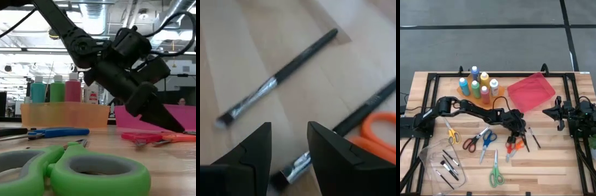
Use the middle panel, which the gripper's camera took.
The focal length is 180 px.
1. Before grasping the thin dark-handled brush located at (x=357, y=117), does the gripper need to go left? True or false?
False
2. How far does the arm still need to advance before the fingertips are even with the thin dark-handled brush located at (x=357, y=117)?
Approx. 0.009 m
